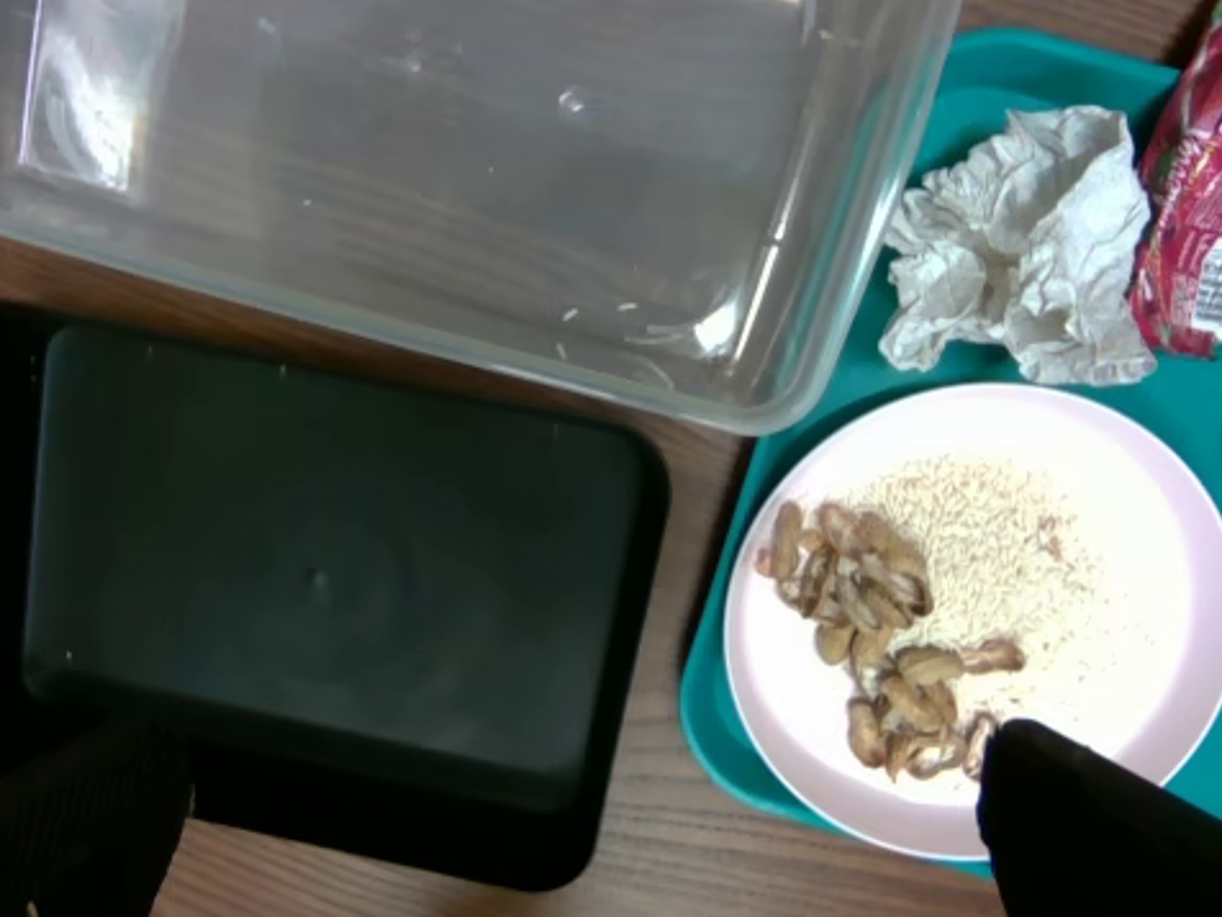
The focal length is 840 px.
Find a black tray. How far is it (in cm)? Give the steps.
Position in the image: (178, 584)
Endpoints: (225, 822), (316, 374)
Span in pixels = sqrt((316 - 225)^2 + (822 - 374)^2) = 457 px
Physical span: about 18.4 cm
Depth = focal length * physical span / span in pixels = 840 * 18.4 / 457 = 33.8 cm
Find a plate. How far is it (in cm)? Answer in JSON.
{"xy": [1033, 427], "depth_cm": 30.3}
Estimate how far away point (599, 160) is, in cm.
31.1
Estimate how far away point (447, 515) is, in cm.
33.9
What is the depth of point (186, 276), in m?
0.248
